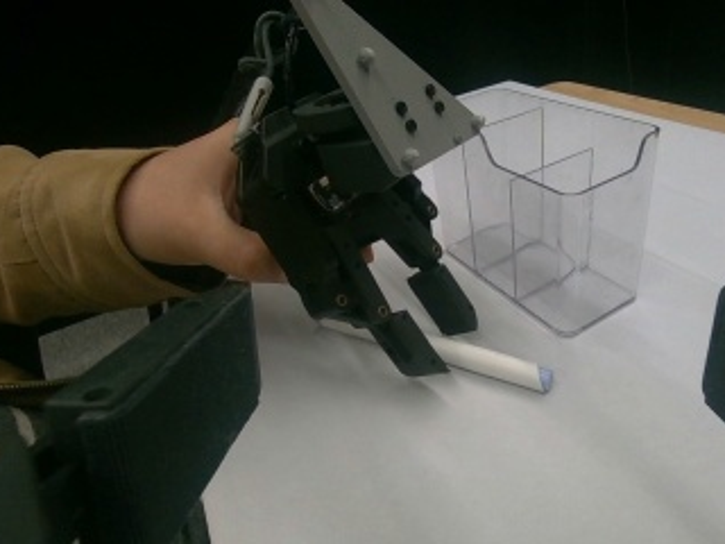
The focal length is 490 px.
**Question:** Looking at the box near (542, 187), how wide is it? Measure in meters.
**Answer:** 0.129 meters, roughly.

